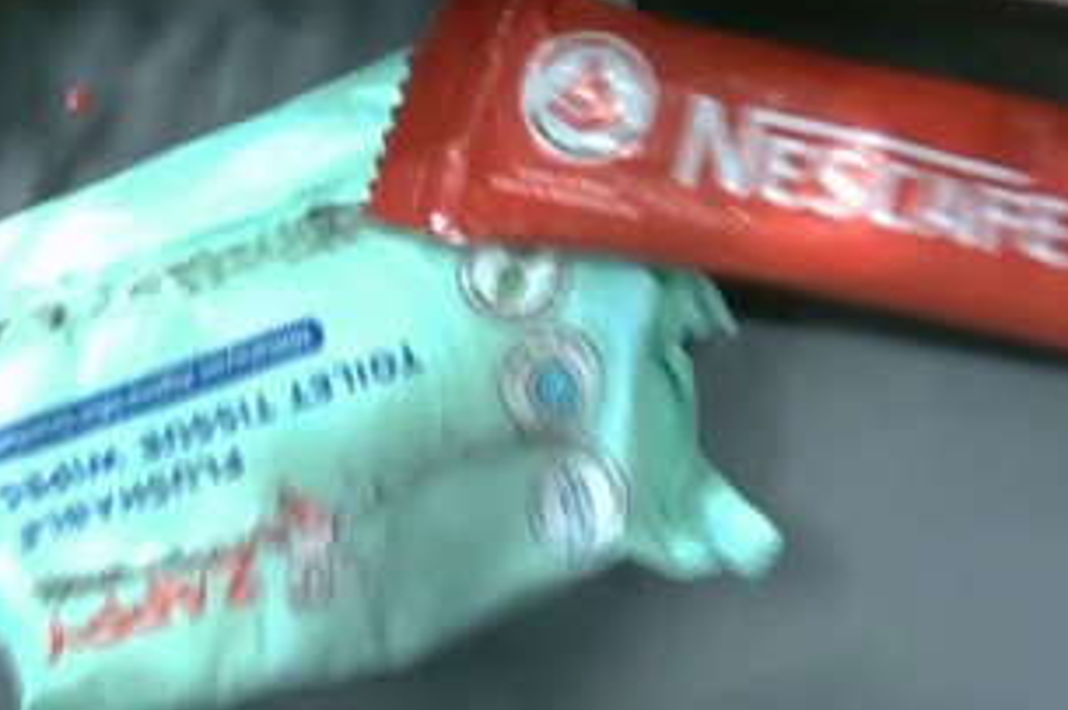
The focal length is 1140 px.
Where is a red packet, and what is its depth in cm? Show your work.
Pixel: (628, 134)
Endpoints: (982, 326), (1031, 101)
Size in pixels = sqrt((1031 - 982)**2 + (326 - 101)**2) = 230 px
Real size ~ 2.6 cm
Distance = focal length * real size / size in pixels = 1140 * 2.6 / 230 = 12.9 cm
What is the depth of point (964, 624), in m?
0.15
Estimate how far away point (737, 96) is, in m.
0.12
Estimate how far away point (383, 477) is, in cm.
14.3
